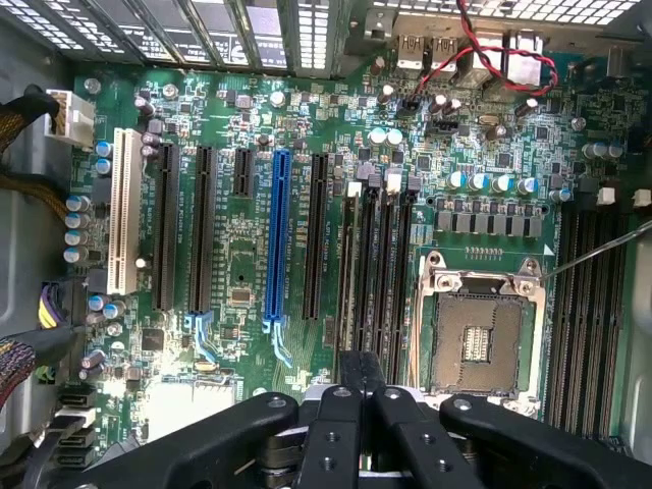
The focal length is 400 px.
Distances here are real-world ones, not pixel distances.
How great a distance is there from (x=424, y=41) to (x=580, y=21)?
70 millimetres

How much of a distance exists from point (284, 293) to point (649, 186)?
214 mm

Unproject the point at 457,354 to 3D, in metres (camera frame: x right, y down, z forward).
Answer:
(0.075, 0.059, 0.226)

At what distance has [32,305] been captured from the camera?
0.654 feet

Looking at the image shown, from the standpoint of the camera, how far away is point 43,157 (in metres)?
0.20

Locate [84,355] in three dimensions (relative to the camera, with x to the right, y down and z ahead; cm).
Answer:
(-13.1, 5.7, 21.6)

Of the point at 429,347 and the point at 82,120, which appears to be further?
the point at 429,347

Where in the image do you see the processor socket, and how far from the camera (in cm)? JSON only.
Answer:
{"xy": [480, 325], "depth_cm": 22.6}

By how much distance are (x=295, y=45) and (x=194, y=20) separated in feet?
0.15

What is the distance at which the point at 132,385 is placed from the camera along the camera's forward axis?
218 millimetres

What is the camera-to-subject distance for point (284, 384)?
8.79 inches

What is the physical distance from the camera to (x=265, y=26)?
16.8cm

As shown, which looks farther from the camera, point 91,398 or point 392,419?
point 91,398

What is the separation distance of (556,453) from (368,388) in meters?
0.05

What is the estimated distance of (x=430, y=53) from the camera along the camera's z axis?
0.21m

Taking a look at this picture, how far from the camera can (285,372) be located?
0.22 meters

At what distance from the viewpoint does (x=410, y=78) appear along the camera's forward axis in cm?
21.8

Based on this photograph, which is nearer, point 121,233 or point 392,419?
point 392,419
